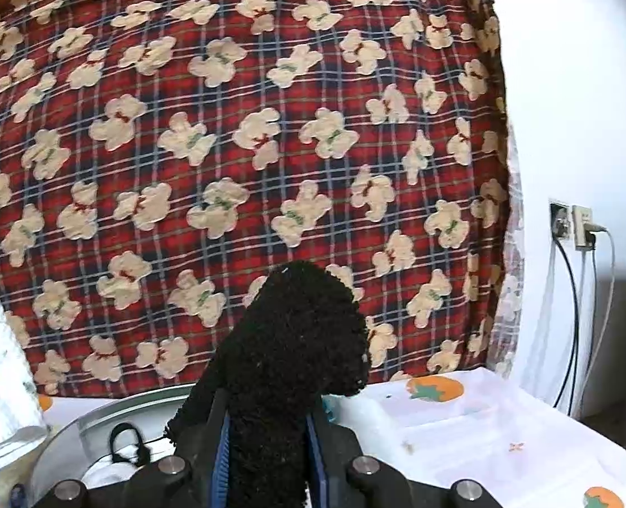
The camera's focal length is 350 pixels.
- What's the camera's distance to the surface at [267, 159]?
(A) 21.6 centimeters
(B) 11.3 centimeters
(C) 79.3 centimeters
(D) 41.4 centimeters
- D
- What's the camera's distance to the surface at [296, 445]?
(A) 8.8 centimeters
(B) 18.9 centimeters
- A
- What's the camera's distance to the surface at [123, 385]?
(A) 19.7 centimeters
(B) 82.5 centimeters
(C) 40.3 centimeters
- C
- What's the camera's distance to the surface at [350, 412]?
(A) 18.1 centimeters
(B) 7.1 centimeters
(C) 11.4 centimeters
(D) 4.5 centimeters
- A
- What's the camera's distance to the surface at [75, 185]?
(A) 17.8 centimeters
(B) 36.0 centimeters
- B
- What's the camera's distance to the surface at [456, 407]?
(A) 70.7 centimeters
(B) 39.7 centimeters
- B
